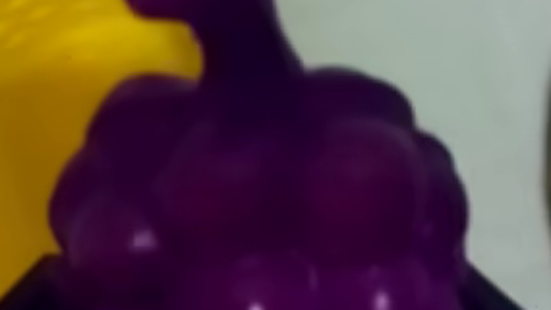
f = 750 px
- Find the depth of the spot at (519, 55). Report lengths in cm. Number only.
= 39.0
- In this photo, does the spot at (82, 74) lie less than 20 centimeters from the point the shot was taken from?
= nope
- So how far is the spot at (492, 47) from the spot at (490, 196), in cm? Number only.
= 8.0
